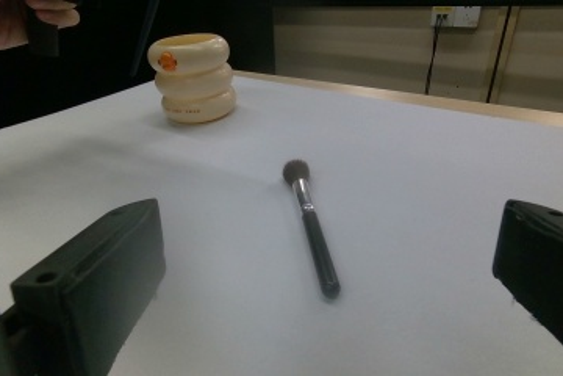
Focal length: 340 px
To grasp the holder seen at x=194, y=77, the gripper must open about 9.7 centimeters.
